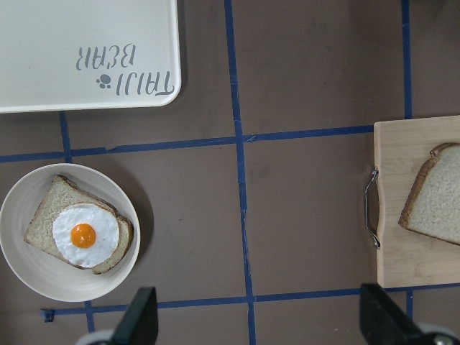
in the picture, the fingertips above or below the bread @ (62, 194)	below
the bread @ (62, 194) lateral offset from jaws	0.244 metres left
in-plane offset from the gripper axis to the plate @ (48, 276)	0.278 metres left, 0.128 metres down
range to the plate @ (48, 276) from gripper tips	0.434 metres
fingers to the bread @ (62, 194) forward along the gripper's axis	0.299 metres
